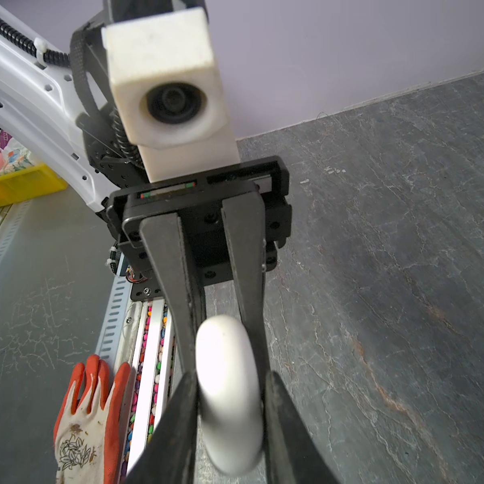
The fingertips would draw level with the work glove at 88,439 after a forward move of 13.3 centimeters.
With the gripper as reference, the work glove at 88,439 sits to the left.
